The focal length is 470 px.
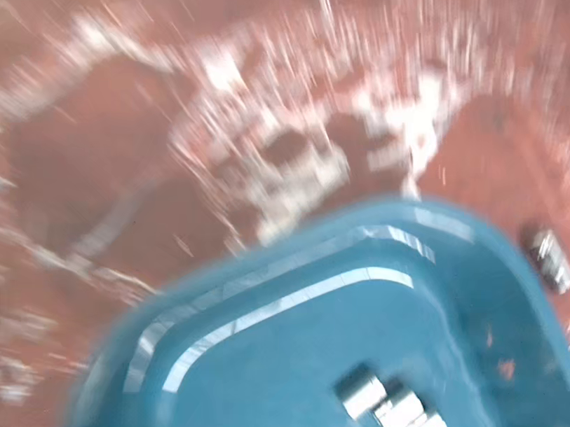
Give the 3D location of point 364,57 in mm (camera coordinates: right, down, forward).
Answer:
(42, -75, 244)

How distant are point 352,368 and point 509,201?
111 mm

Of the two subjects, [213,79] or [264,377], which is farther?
[213,79]

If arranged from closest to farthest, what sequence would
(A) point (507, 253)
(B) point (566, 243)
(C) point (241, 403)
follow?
(A) point (507, 253)
(C) point (241, 403)
(B) point (566, 243)

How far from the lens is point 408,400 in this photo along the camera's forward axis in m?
0.199

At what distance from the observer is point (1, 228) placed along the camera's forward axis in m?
0.223

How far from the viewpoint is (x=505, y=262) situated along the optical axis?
15.8cm

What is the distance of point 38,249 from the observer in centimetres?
22.1

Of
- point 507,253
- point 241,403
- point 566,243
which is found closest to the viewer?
point 507,253

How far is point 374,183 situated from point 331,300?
0.058 metres

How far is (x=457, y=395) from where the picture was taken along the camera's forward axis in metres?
0.209

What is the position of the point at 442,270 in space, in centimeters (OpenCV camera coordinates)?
(6.9, 2.4, 20.0)

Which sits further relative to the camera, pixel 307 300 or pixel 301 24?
pixel 301 24

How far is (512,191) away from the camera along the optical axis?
9.14 inches

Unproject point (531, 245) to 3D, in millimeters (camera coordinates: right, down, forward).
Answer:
(122, 15, 226)

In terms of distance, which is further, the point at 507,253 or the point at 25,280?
the point at 25,280

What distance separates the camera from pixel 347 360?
0.694 ft

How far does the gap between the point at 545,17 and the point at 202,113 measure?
0.189 metres

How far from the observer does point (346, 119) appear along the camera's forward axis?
238 millimetres

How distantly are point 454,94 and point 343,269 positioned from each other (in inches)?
4.12

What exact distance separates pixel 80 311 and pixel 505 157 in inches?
8.51

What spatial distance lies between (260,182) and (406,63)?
9.6 cm

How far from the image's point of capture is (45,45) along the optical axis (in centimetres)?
24.1
